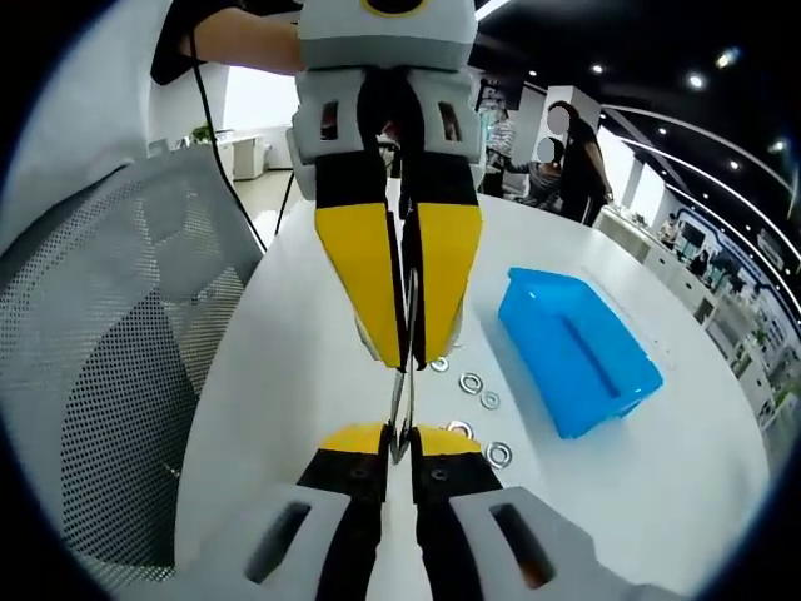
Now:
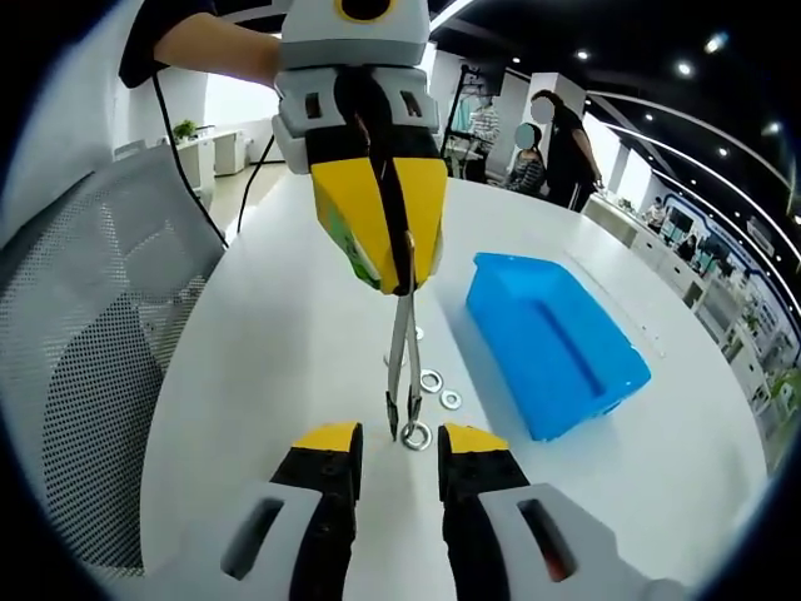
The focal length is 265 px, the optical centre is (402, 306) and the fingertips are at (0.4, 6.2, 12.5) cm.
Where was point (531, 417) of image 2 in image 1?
[559, 417]
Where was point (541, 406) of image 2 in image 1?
[567, 407]
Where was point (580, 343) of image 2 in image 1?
[598, 353]
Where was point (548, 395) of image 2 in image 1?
[576, 395]
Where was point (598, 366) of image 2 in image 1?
[616, 373]
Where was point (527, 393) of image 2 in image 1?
[556, 395]
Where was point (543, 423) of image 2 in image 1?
[569, 423]
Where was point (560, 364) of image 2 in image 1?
[581, 372]
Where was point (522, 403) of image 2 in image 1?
[551, 405]
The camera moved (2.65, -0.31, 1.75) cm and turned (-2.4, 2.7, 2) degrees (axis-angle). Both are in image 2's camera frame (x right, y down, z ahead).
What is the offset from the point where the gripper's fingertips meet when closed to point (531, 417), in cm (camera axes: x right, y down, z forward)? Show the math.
In image 1: (559, 417)
Lens distortion: too large to triangulate
Estimated depth: about 15.4 cm
Right of the camera: about 8.8 cm
Down from the camera: about 7.6 cm
Offset = (right, down, depth) - fingertips = (8.8, 7.6, 15.4) - (0.4, 6.2, 12.5) = (8.4, 1.4, 2.9) cm
Would closing now pinch that exact spot? no
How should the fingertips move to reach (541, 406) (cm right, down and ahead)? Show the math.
In image 1: (567, 407)
Lens distortion: too large to triangulate
Estimated depth: about 14.6 cm
Right of the camera: about 9.0 cm
Down from the camera: about 6.5 cm
Offset = (right, down, depth) - fingertips = (9.0, 6.5, 14.6) - (0.4, 6.2, 12.5) = (8.6, 0.3, 2.1) cm
Would closing now pinch that exact spot? no
